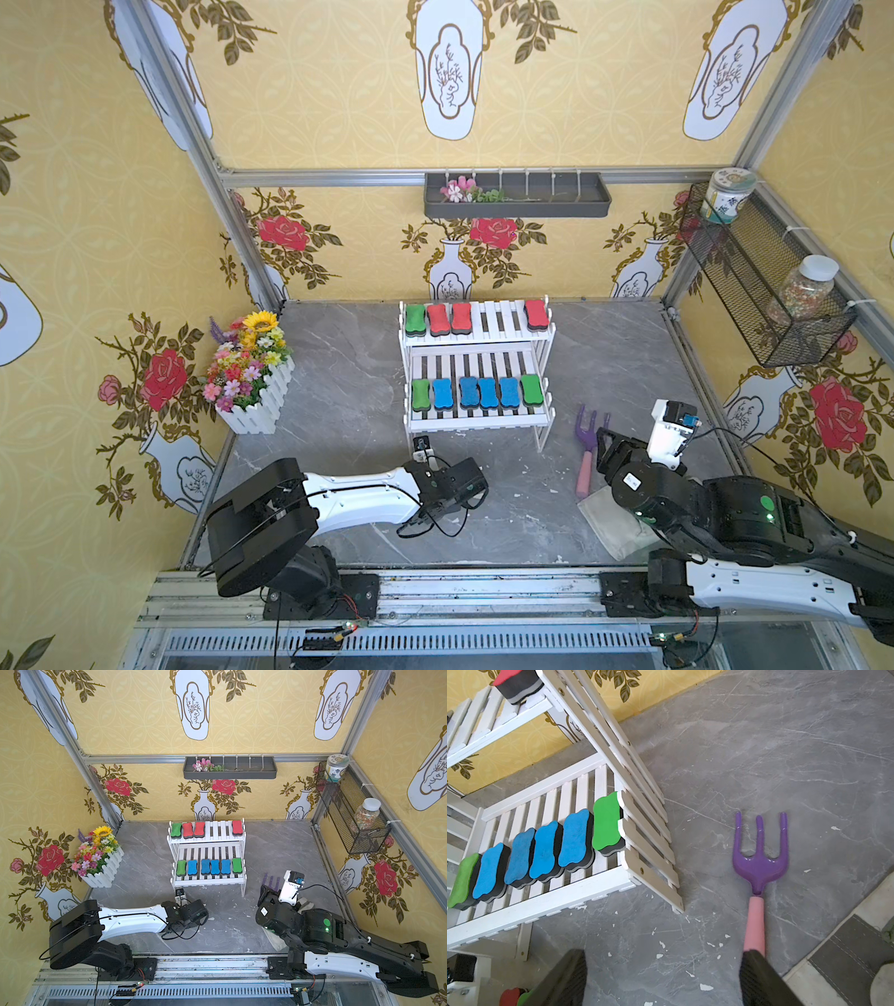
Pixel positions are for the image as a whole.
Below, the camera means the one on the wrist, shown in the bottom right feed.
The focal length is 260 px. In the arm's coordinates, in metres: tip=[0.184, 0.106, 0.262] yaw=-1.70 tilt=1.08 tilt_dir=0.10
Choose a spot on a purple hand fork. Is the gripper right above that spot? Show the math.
Purple hand fork: pixel (760, 855)
Where the gripper would land: (745, 987)
Offset right in the image ~ 0.044 m
Offset up in the image ~ 0.144 m
Image right, in the arm's axes = (cos(yaw), sin(yaw)) = (cos(-1.70), sin(-1.70)) = (-0.129, -0.992)
Image up, in the arm's axes = (-sin(yaw), cos(yaw)) = (0.992, -0.129)
Move = offset right * image right + offset up * image up = 0.044 * (-0.129, -0.992) + 0.144 * (0.992, -0.129) = (0.137, -0.062) m
New position = tip + move = (0.184, 0.106) + (0.137, -0.062) = (0.321, 0.044) m
Length of the move = sqrt(0.137**2 + (-0.062)**2) = 0.150 m
Lined up (within 0.02 m)? 0.150 >= 0.02, so no
